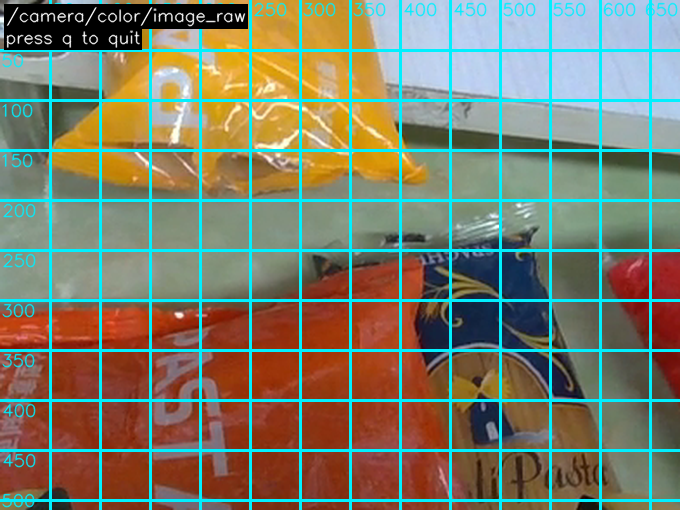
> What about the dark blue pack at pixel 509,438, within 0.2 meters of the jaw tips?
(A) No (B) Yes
(B) Yes
